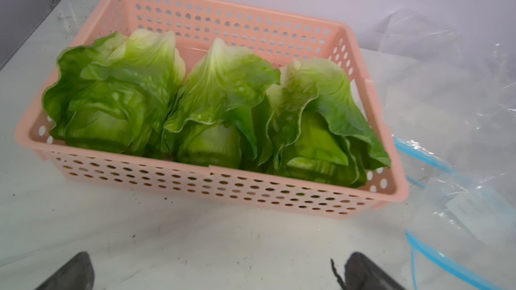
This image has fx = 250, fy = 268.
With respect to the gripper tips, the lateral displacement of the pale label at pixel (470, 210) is 308 mm to the right.
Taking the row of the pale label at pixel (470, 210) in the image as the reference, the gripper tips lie below it.
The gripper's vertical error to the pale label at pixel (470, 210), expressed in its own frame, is 144 mm down.
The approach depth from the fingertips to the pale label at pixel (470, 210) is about 172 mm.
